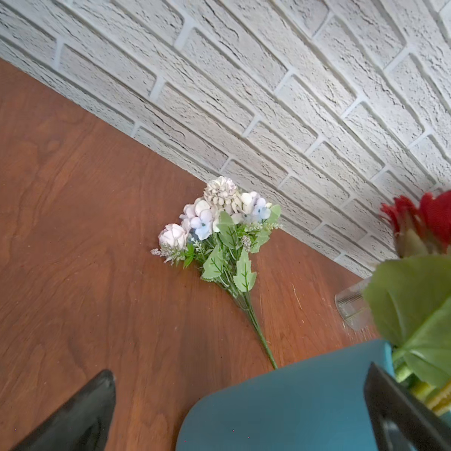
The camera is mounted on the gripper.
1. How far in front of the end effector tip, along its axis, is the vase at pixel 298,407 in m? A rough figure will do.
0.03m.
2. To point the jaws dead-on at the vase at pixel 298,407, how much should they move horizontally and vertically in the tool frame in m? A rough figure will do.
Right by 0.04m and down by 0.08m.
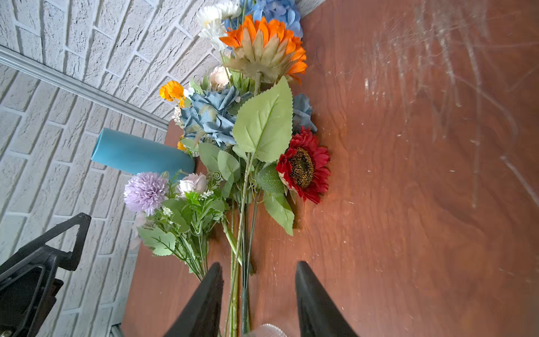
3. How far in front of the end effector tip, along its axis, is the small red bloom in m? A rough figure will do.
0.15m.
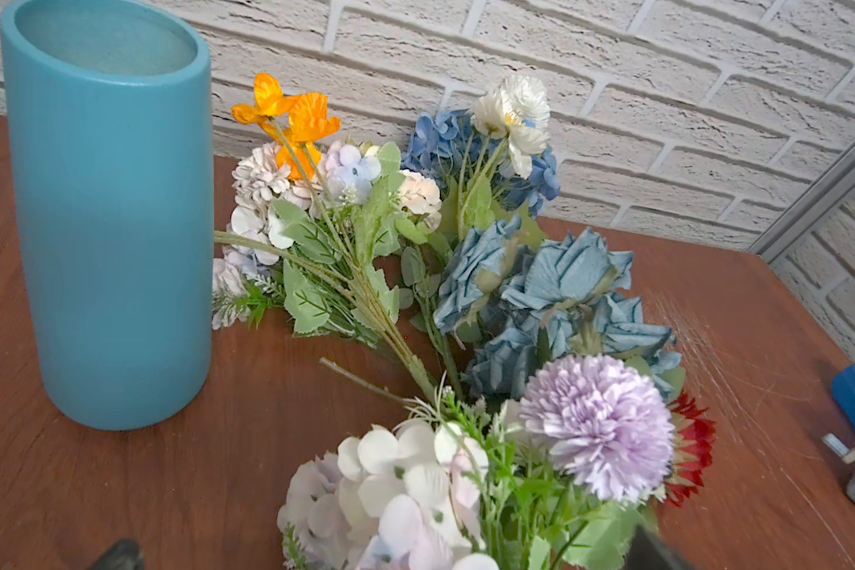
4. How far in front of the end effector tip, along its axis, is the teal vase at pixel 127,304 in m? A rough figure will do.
0.15m.
